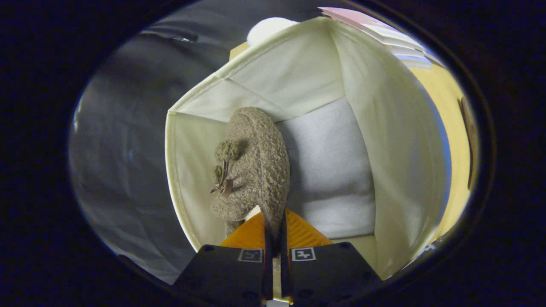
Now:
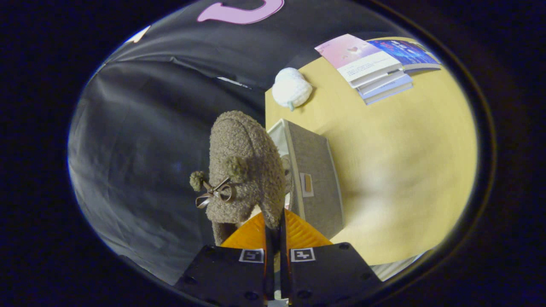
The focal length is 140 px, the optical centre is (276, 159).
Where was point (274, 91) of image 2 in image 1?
[252, 32]
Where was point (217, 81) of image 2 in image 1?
[172, 40]
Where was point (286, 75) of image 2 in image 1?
[273, 20]
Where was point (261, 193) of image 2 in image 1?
moved
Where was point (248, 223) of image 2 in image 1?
moved
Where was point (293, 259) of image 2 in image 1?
on the gripper
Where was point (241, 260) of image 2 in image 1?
on the gripper
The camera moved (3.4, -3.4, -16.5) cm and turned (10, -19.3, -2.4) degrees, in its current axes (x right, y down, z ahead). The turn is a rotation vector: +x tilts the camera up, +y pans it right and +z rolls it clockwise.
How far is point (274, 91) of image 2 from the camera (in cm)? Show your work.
Match in image 1: (252, 32)
Lens distortion: too large to triangulate
Depth ≈ 38.7 cm
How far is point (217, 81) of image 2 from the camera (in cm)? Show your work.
Match in image 1: (172, 40)
Lens distortion: too large to triangulate
Depth ≈ 57.8 cm
